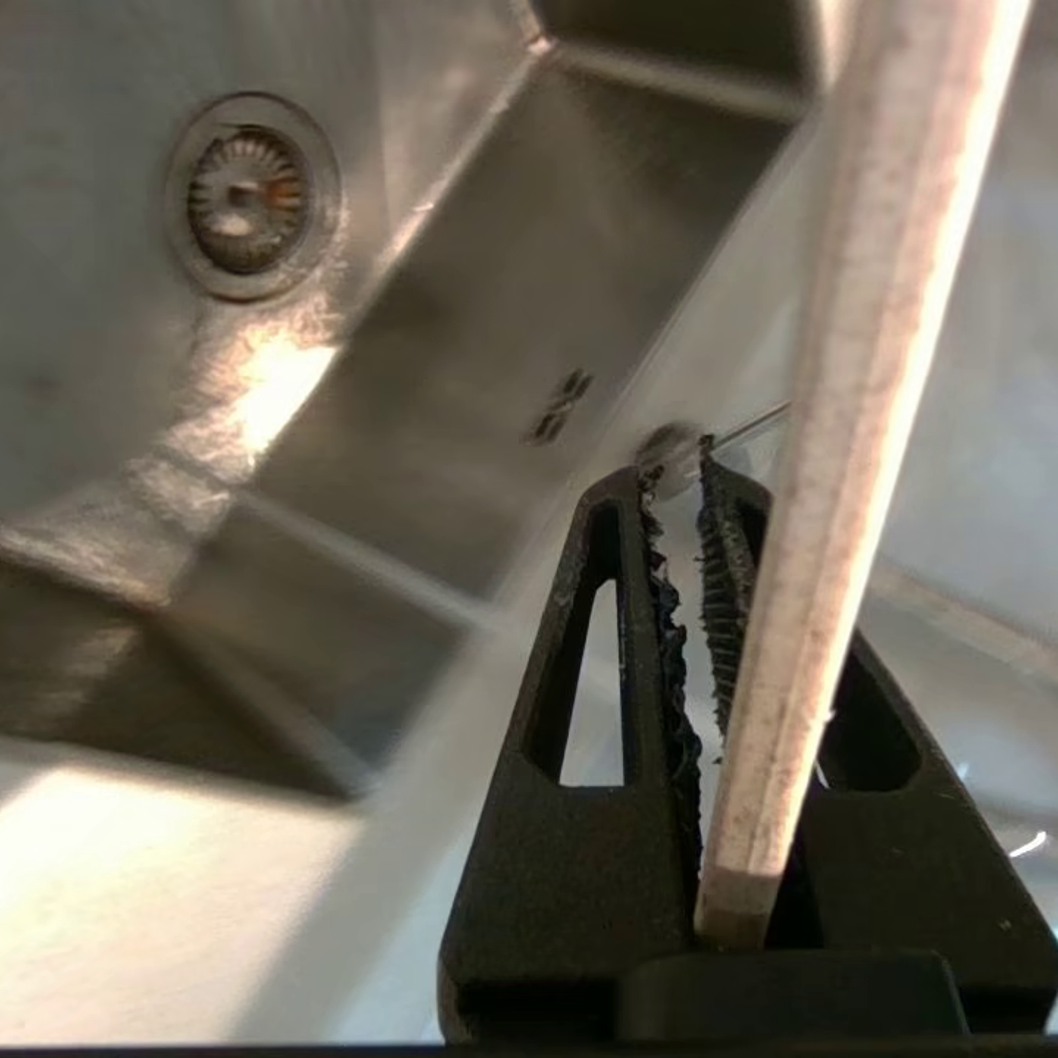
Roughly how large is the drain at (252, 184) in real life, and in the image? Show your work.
True size ≈ 11.2 cm
Edge pixels: (252, 94), (252, 299)
Size in pixels = 299 - 94 = 205 px
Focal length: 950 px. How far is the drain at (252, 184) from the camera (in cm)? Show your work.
Depth = focal length * true size / size in pixels = 950 * 11.2 / 205 = 51.9 cm
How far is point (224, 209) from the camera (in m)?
0.53
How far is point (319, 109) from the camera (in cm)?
55.0
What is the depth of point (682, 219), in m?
0.59
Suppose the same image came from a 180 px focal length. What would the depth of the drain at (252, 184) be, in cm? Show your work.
Depth = focal length * true size / size in pixels = 180 * 11.2 / 205 = 9.8 cm
